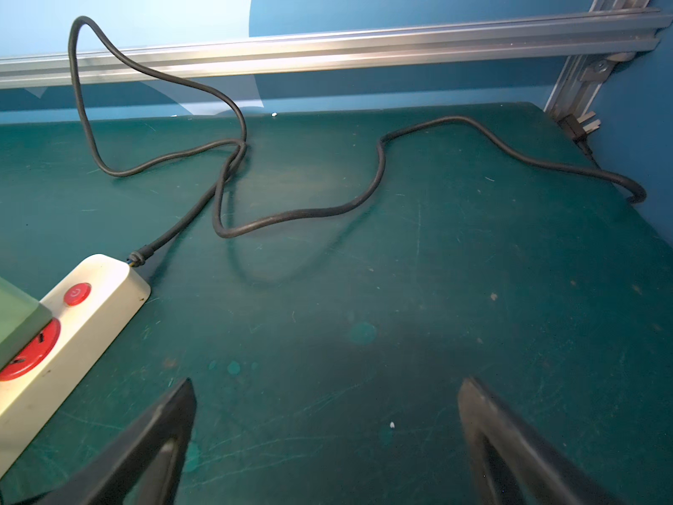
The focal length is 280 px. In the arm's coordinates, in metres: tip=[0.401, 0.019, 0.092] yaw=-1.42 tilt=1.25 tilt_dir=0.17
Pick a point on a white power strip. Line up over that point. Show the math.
White power strip: pixel (22, 402)
Going straight down, the gripper lands at: (339, 455)
Offset right in the picture ≈ -0.171 m
Offset up in the picture ≈ 0.018 m
Picture right, in the arm's axes = (cos(yaw), sin(yaw)) = (cos(-1.42), sin(-1.42)) = (0.150, -0.989)
Picture up, in the arm's axes = (-sin(yaw), cos(yaw)) = (0.989, 0.150)
Move = offset right * picture right + offset up * picture up = -0.171 * (0.150, -0.989) + 0.018 * (0.989, 0.150) = (-0.008, 0.172) m
Target = tip + move = (0.401, 0.019) + (-0.008, 0.172) = (0.393, 0.191) m
Length of the move = sqrt((-0.008)^2 + 0.172^2) = 0.172 m
Lined up to begin with (within 0.02 m)? 0.172 >= 0.02, so no
